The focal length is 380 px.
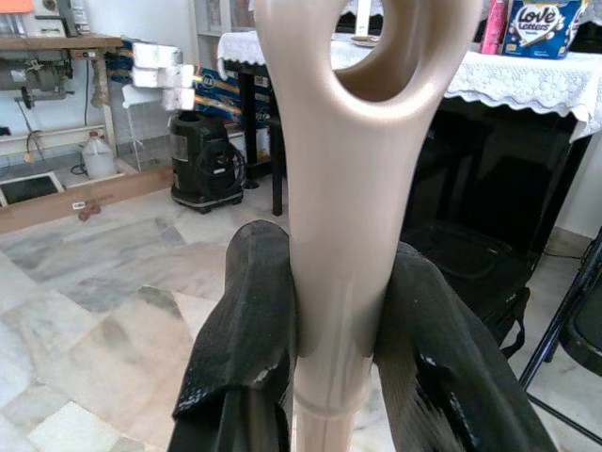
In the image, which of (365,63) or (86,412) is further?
(86,412)

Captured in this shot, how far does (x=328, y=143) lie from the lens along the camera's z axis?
0.058 m

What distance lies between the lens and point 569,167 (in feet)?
3.520

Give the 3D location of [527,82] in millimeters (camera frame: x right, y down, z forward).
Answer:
(531, -343, 903)

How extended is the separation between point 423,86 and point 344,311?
4.3 cm

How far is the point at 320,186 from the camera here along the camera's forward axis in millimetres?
62

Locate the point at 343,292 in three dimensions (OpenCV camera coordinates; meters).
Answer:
(0.007, 0.012, 0.072)

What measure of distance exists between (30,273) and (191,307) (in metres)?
0.584

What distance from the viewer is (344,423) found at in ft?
0.347

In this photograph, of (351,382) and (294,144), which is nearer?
(294,144)

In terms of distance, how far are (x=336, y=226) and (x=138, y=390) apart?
1006 millimetres

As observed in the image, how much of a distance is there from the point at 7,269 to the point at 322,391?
1.540m

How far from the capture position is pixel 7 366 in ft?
3.104

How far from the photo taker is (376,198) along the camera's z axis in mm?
63

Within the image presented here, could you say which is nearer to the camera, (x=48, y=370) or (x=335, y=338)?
(x=335, y=338)

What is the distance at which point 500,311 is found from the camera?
0.882 m

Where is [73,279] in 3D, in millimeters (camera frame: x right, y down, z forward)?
(-751, 172, 1237)

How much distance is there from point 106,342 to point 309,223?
113.2 cm

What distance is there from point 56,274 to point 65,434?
608mm

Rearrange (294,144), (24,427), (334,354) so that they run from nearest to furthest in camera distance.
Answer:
(294,144), (334,354), (24,427)

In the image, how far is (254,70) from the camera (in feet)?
4.938

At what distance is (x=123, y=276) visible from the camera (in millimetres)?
1254

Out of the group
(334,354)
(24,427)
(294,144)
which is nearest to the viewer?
(294,144)
